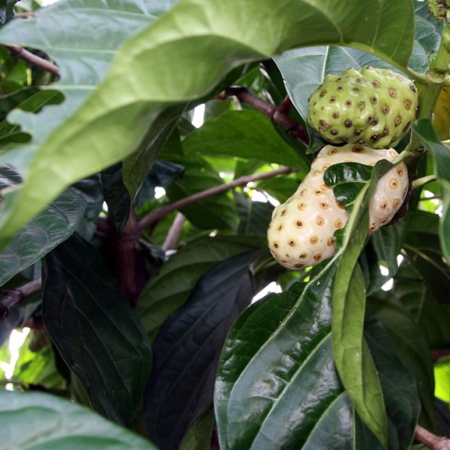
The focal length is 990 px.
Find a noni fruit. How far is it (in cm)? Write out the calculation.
Location: (323, 209)
Opposite edges: (271, 251), (396, 156)
Span in pixels = sqrt((396 - 271)^2 + (251 - 156)^2) = 157 px
Real span ≈ 9.4 cm
Depth = focal length * real span / span in pixels = 990 * 9.4 / 157 = 59.3 cm
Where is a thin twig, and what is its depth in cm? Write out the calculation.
Location: (209, 193)
Opposite edges: (138, 225), (289, 167)
Span in pixels = sqrt((289 - 138)^2 + (225 - 167)^2) = 162 px
Real span ≈ 16.1 cm
Depth = focal length * real span / span in pixels = 990 * 16.1 / 162 = 98.4 cm
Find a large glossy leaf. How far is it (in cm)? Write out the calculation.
Location: (95, 329)
Opposite edges: (61, 244), (130, 422)
Span in pixels = sqrt((130 - 61)^2 + (422 - 244)^2) = 191 px
Real span ≈ 14.1 cm
Depth = focal length * real span / span in pixels = 990 * 14.1 / 191 = 73.1 cm
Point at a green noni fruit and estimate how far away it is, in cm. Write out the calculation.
Location: (364, 107)
Opposite edges: (309, 111), (416, 104)
Span in pixels = sqrt((416 - 309)^2 + (111 - 104)^2) = 107 px
Real span ≈ 6.3 cm
Depth = focal length * real span / span in pixels = 990 * 6.3 / 107 = 58.3 cm
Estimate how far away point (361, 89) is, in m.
0.577
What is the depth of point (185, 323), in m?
0.833
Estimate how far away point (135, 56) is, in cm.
42.2
